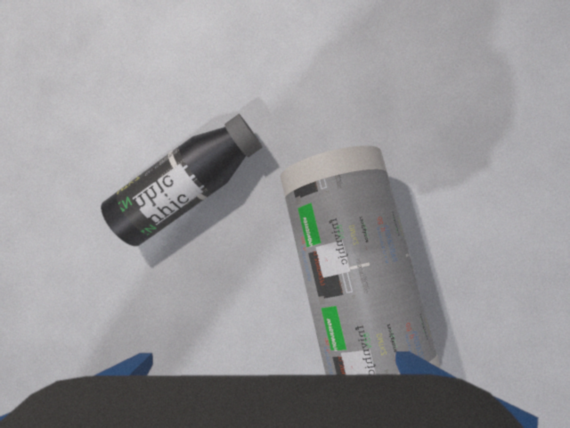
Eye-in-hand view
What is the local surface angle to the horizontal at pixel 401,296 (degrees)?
39
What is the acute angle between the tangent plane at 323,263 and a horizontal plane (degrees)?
28
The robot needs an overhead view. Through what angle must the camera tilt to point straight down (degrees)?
14
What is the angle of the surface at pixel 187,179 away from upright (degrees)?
61
